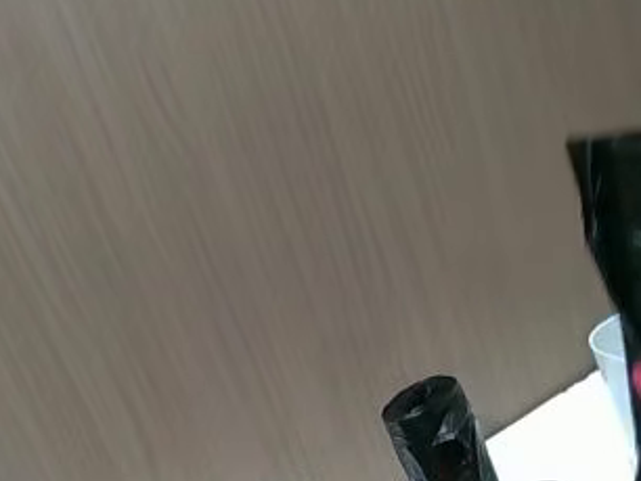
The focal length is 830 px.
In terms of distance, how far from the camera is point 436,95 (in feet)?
1.995

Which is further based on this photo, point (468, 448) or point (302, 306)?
point (302, 306)

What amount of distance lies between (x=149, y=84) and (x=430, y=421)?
0.273 metres

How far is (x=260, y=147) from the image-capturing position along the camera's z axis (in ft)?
1.820

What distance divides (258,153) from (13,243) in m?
0.166

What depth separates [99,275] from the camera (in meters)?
0.519

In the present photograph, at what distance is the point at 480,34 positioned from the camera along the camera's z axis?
2.027ft

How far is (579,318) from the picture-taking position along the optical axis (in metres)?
0.692

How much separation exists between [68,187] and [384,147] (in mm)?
222

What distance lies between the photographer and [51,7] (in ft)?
1.606

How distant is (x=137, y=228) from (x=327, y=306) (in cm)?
14.8

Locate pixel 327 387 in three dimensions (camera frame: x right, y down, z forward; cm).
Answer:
(0.5, 10.7, 59.8)

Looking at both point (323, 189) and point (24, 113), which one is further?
point (323, 189)

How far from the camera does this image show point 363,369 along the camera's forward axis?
1.999 ft

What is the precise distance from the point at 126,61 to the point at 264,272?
165 mm

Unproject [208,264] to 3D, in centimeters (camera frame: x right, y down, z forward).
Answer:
(-7.4, 1.6, 54.9)

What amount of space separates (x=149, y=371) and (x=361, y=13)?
0.927 ft

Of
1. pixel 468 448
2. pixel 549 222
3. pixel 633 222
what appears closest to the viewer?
pixel 633 222

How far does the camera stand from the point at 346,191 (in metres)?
0.586

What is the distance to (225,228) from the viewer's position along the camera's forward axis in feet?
1.808

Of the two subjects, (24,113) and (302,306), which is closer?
(24,113)

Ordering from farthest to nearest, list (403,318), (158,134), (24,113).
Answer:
(403,318), (158,134), (24,113)

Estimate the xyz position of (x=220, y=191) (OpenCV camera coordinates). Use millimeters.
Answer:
(-66, -32, 547)
